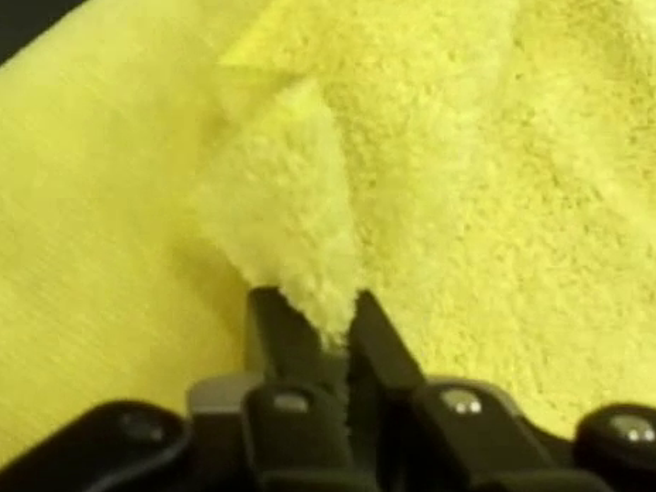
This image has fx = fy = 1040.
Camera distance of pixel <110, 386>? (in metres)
The estimated depth of pixel <110, 386> from the camera is 0.210 m.

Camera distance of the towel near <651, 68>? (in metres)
The estimated depth of the towel near <651, 68> from the camera is 0.275 m.

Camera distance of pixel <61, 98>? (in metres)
The estimated depth of pixel <61, 98> from the camera is 0.217 m.

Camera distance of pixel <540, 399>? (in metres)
The estimated depth of pixel <540, 399> from the camera is 0.256 m.

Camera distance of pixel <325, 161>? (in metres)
The estimated depth of pixel <325, 161> from the camera is 0.173 m.

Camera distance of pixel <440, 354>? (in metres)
The estimated depth of pixel <440, 354> from the camera is 0.246 m.

